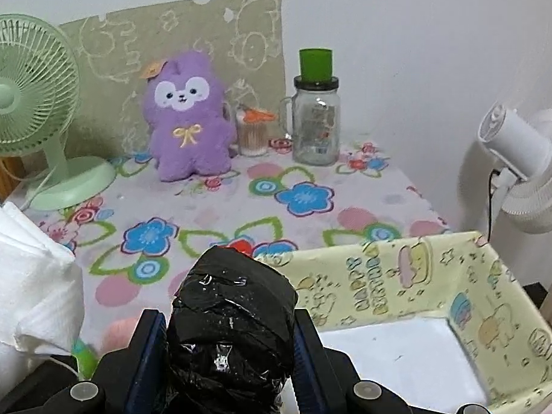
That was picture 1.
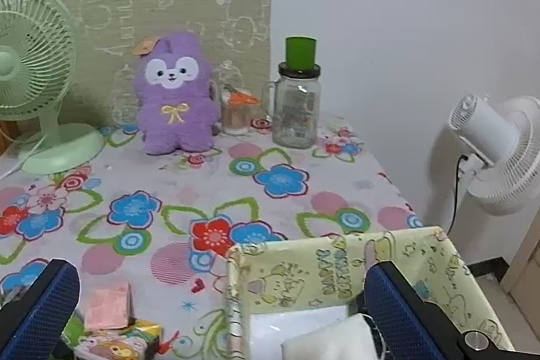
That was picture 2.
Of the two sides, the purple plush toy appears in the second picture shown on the left.
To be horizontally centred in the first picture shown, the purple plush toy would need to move right.
